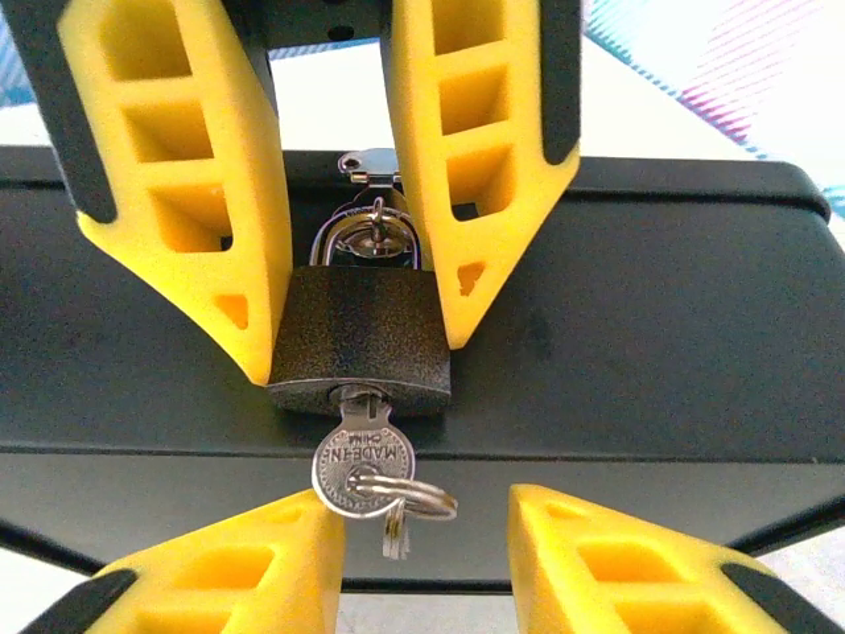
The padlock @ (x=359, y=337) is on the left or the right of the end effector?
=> Left
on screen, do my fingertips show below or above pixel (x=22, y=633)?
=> Above
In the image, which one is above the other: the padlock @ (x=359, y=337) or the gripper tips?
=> The padlock @ (x=359, y=337)
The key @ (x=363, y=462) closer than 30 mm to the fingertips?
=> Yes
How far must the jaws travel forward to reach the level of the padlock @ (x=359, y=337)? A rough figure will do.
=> ~12 mm
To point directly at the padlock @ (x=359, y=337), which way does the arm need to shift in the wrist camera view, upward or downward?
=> Up
